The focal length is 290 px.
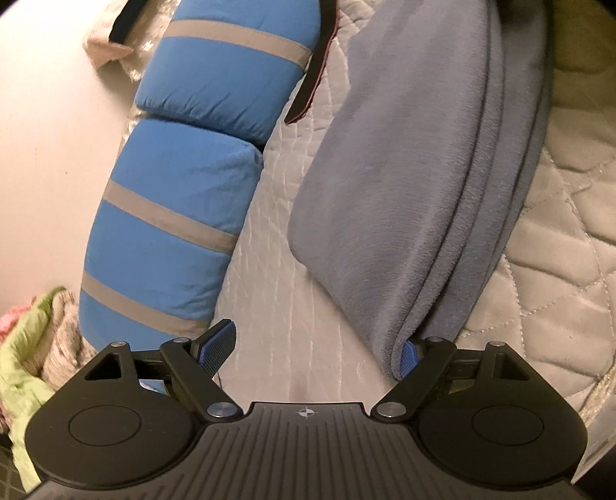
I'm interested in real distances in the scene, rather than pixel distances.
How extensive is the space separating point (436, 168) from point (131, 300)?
0.59 metres

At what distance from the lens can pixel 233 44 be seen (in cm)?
41.6

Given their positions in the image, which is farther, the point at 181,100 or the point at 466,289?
the point at 181,100

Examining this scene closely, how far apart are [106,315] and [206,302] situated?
0.24 m

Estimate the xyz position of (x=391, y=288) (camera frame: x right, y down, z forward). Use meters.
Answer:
(0.044, 0.016, 0.145)

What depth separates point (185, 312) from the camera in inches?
21.38

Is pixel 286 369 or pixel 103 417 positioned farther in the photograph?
pixel 286 369

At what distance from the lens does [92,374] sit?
63mm

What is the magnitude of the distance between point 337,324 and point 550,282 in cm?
16.0

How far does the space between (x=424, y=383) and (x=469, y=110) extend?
119 millimetres

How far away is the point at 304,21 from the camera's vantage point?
413mm

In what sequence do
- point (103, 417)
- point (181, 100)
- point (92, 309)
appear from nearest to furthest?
point (103, 417) < point (181, 100) < point (92, 309)

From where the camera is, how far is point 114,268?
499mm

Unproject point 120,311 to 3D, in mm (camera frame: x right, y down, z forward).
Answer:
(-395, 114, 511)

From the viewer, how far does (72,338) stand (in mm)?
547

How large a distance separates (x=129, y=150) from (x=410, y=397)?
0.64 metres

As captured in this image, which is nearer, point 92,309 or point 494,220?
point 494,220

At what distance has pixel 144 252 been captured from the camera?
0.50m

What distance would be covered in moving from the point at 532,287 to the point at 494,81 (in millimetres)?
101

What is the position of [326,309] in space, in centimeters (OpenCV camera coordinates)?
(1.7, 4.3, 23.9)

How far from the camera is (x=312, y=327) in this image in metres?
0.25

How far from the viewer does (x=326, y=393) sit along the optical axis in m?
0.21

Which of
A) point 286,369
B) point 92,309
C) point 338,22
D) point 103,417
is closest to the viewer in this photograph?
point 103,417
